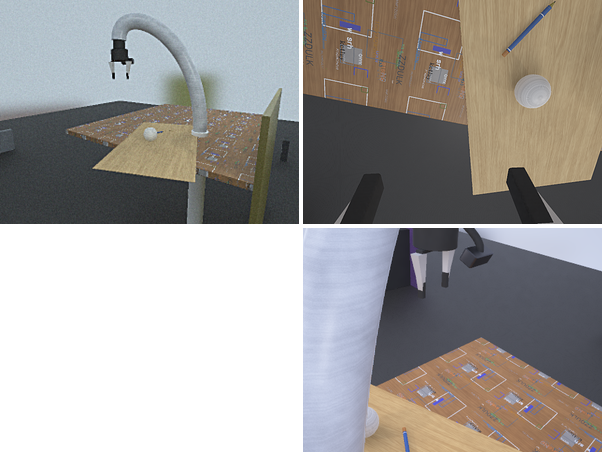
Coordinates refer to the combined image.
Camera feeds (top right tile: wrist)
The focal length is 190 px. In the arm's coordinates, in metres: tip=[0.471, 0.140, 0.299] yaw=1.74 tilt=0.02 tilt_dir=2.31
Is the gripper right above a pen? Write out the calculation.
Pen: pixel (528, 29)
Where the gripper would land: (439, 64)
Error right in the image ≈ 0.163 m
Error up in the image ≈ 0.062 m
Image right, in the arm's axes = (cos(yaw), sin(yaw)) = (cos(1.74), sin(1.74)) = (-0.168, 0.986)
Image up, in the arm's axes = (-sin(yaw), cos(yaw)) = (-0.986, -0.168)
Move = error right * image right + error up * image up = 0.163 * (-0.168, 0.986) + 0.062 * (-0.986, -0.168) = (-0.089, 0.150) m
New position = tip + move = (0.471, 0.140) + (-0.089, 0.150) = (0.382, 0.290) m
Distance to move = sqrt((-0.089)^2 + 0.150^2) = 0.174 m
Lined up (within 0.02 m)? 0.174 >= 0.02, so no
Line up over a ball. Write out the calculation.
Ball: pixel (532, 91)
Where the gripper would land: (439, 64)
Error right in the image ≈ 0.165 m
Error up in the image ≈ -0.036 m
Image right, in the arm's axes = (cos(yaw), sin(yaw)) = (cos(1.74), sin(1.74)) = (-0.168, 0.986)
Image up, in the arm's axes = (-sin(yaw), cos(yaw)) = (-0.986, -0.168)
Move = error right * image right + error up * image up = 0.165 * (-0.168, 0.986) + (-0.036) * (-0.986, -0.168) = (0.008, 0.169) m
New position = tip + move = (0.471, 0.140) + (0.008, 0.169) = (0.479, 0.309) m
Distance to move = sqrt(0.008^2 + 0.169^2) = 0.169 m
Lined up before moving (within 0.02 m)? 0.169 >= 0.02, so no
